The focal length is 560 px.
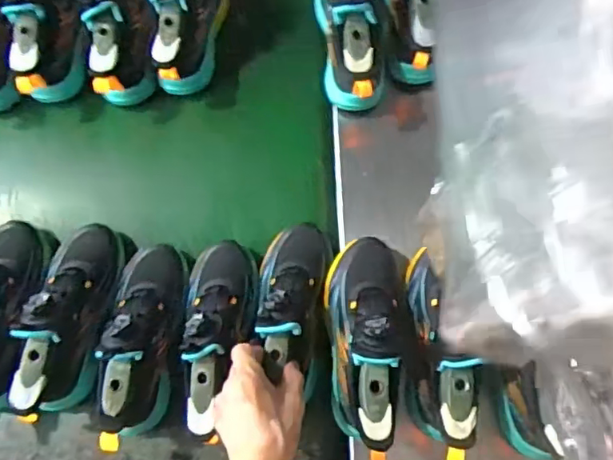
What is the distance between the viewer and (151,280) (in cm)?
67.2

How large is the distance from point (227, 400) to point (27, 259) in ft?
1.102

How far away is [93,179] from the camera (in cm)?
78.0

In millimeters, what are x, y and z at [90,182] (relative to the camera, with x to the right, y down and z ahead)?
(-298, -65, 779)

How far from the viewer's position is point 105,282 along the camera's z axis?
67.6cm

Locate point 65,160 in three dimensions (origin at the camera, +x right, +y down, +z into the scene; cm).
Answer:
(-33.5, -9.7, 78.5)

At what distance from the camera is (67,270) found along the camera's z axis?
0.661m

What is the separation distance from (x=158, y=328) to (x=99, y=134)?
1.047ft

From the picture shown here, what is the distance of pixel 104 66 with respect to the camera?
27.36 inches

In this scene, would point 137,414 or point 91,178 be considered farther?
point 91,178

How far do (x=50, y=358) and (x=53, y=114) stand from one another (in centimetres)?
37.0

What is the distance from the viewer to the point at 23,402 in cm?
60.2

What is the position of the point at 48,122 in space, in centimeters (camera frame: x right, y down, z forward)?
(-36.9, -15.4, 80.3)

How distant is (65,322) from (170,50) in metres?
0.347

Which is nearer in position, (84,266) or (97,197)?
(84,266)

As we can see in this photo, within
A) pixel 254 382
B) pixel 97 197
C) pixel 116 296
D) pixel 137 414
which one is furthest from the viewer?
pixel 97 197

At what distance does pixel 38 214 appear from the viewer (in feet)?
2.463

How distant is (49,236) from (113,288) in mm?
130

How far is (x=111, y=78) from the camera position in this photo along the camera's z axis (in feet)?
2.321

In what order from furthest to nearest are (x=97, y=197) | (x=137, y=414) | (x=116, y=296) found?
(x=97, y=197)
(x=116, y=296)
(x=137, y=414)

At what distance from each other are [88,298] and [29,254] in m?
0.121

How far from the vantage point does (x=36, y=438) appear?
2.180ft

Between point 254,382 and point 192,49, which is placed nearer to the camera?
point 254,382
